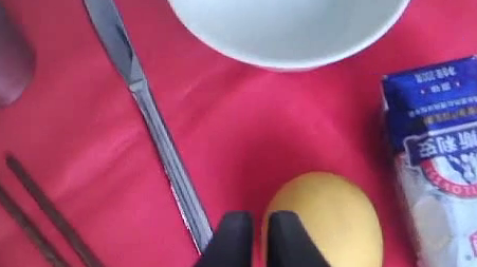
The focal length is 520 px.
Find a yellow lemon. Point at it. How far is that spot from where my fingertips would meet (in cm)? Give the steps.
Where the fingertips would meet: at (263, 251), depth ~ 12.0 cm
Yellow lemon: at (337, 215), depth ~ 21.7 cm
Forward = object depth - fingertip depth = 21.7 - 12.0 = 9.7 cm
Right of the fingertips ~ 3.2 cm
Down from the fingertips ~ 1.2 cm
Total distance = sqrt(forward**2 + right**2 + down**2) = sqrt(9.7**2 + 3.2**2 + 1.2**2) = 10.3 cm
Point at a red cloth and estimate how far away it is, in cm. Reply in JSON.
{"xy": [251, 128], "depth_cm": 28.1}
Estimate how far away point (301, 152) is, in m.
0.274
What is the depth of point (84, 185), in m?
0.275
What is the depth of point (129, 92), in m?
0.293
